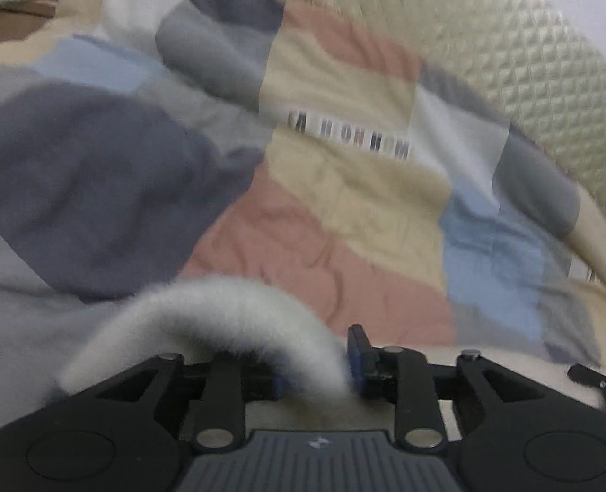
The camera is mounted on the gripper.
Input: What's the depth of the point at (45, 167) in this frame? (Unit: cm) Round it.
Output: 12 cm
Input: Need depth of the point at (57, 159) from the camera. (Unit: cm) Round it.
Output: 13 cm
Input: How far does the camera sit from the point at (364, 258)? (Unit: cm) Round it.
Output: 27 cm
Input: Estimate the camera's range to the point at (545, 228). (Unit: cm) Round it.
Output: 44 cm
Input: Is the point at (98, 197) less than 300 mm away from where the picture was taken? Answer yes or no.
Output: yes
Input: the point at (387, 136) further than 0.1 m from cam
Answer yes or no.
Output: yes
